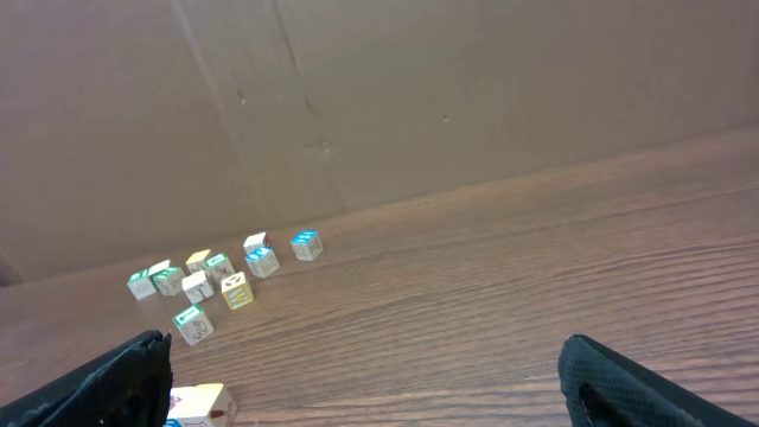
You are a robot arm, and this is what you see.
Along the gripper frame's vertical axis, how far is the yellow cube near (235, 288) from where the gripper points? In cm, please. Down by 21.2 centimetres
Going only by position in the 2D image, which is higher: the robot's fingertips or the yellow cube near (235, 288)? The yellow cube near (235, 288)
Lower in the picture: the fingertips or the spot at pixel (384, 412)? The spot at pixel (384, 412)
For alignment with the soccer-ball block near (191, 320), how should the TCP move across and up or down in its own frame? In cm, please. Left by 21.1 centimetres, down by 22.1 centimetres
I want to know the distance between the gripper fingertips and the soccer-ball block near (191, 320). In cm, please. 40.7 centimetres
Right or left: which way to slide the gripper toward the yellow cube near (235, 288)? Left
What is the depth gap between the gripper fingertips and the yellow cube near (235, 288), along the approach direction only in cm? 31.8 centimetres
